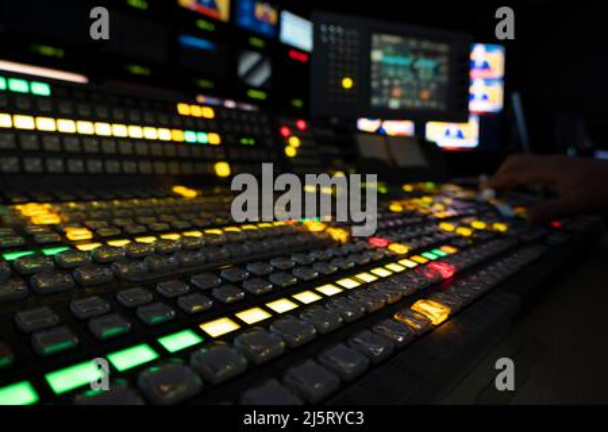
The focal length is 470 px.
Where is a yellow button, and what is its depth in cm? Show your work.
Position in the image: (433, 311)
Edges: (414, 304), (447, 316)
Apparent size = sqrt((447 - 414)^2 + (316 - 304)^2) = 35 px
Real size: about 1.8 cm
Depth = focal length * real size / apparent size = 470 * 1.8 / 35 = 24.2 cm
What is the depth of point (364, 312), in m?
0.229
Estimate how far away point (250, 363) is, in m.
0.200
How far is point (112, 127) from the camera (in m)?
0.343
